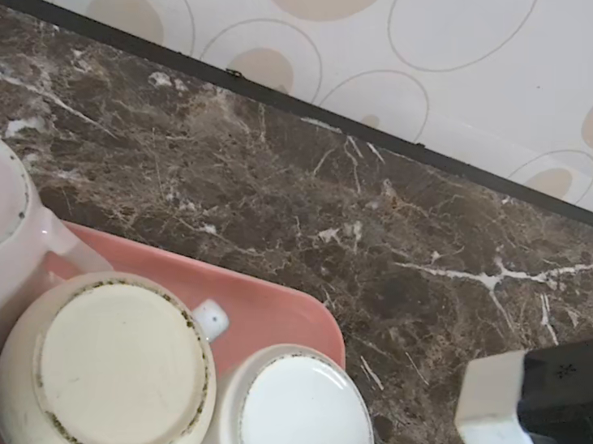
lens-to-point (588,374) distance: 0.163m
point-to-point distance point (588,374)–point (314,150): 0.303m
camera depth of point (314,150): 0.442m
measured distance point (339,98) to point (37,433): 0.385m
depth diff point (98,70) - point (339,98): -0.127m
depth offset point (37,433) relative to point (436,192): -0.327m
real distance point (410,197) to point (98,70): 0.261m
